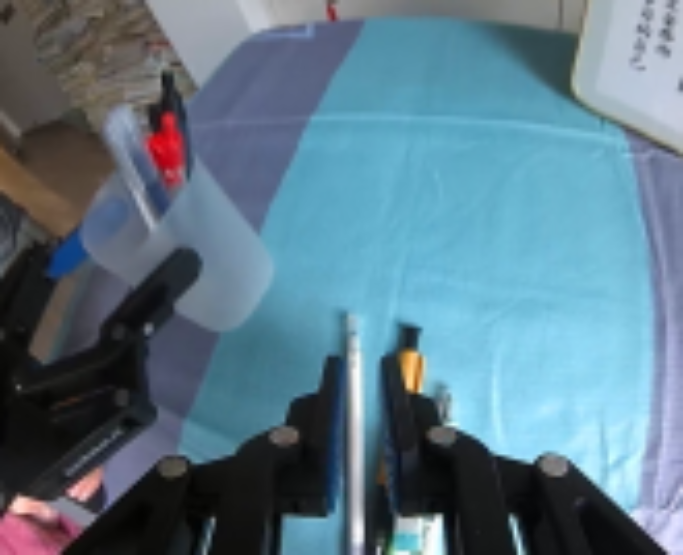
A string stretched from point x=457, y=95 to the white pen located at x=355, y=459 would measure 26.5 cm.
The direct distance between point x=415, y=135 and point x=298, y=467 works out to 23.2 cm.
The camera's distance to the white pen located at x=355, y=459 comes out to 16.2 cm.
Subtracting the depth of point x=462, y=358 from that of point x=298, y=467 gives -10.1 cm.
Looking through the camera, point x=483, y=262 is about 19.3 cm away.
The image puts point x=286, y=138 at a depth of 27.8 cm.
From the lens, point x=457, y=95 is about 25.4 cm away.
